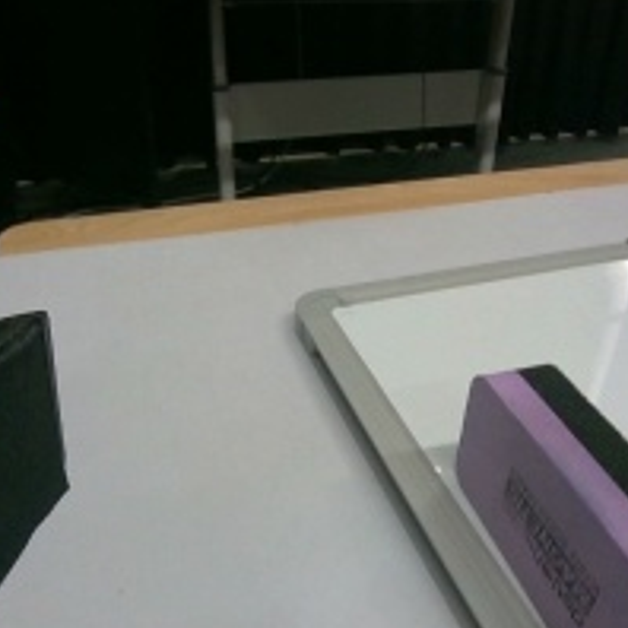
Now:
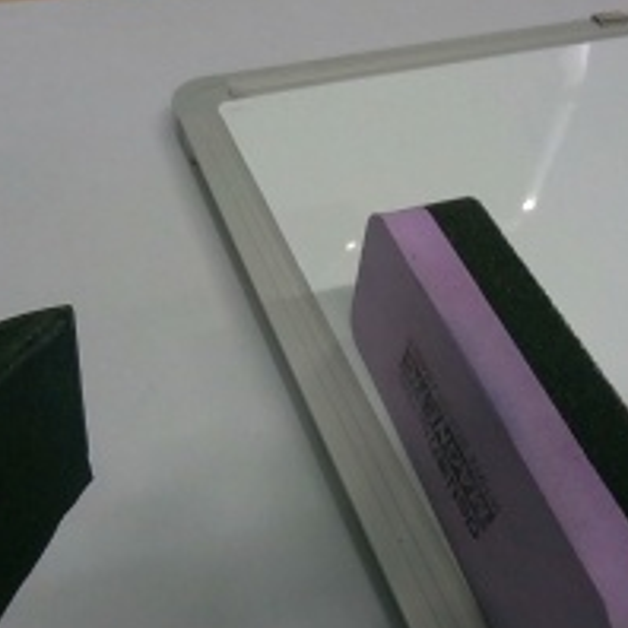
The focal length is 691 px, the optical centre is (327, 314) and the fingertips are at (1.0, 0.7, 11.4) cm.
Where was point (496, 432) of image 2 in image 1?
[590, 524]
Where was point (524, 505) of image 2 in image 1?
[619, 578]
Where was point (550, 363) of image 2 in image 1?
[625, 473]
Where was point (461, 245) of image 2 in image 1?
[546, 395]
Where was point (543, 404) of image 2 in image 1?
[624, 502]
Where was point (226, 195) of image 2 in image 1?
[345, 376]
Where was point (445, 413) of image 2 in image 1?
[546, 522]
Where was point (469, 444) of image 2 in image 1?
[568, 542]
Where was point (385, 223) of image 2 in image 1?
[486, 381]
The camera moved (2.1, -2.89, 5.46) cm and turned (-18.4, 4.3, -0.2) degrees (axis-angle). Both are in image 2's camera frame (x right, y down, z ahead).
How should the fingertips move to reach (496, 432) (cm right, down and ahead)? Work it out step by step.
Match in image 1: (590, 524)
Lens distortion: small
With the camera's turn undone = (590, 524) rotated by (18.4, -4.3, 0.2) degrees = (522, 294)
Shift in y = 294 - 432 = -138 px
Pixels from centre = 294 - 314 = -20 px
Depth = (focal length * move down - pixels from centre * move ahead) / shift = (691 * (-2.89) - (-20) * 5.46) / (-138) = (-1996.99 - (-109.2)) / (-138) = -1887.79 / (-138) = 13.7 cm
Right of the camera = (x - centre x) * depth / focal length = (496 - 327) * 13.7 / 691 = 3.4 cm
Down from the camera = (y - centre y) * depth / focal length = (432 - 314) * 13.7 / 691 = 2.3 cm
Offset = (right, down, depth) - fingertips = (3.4, 2.3, 13.7) - (1.0, 0.7, 11.4) = (2.4, 1.6, 2.3) cm
Between the fingers? no
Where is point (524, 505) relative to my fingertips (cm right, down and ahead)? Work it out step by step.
Match in image 1: (619, 578)
Lens distortion: small
With the camera's turn undone = (619, 578) rotated by (18.4, -4.3, 0.2) degrees = (542, 341)
Shift in y = 341 - 505 = -164 px
Pixels from centre = 341 - 314 = 27 px
Depth = (focal length * move down - pixels from centre * move ahead) / shift = (691 * (-2.89) - 27 * 5.46) / (-164) = (-1996.99 - 147.42) / (-164) = -2144.41 / (-164) = 13.1 cm
Right of the camera = (x - centre x) * depth / focal length = (524 - 327) * 13.1 / 691 = 3.7 cm
Down from the camera = (y - centre y) * depth / focal length = (505 - 314) * 13.1 / 691 = 3.6 cm
Offset = (right, down, depth) - fingertips = (3.7, 3.6, 13.1) - (1.0, 0.7, 11.4) = (2.7, 2.9, 1.7) cm
Between the fingers? no
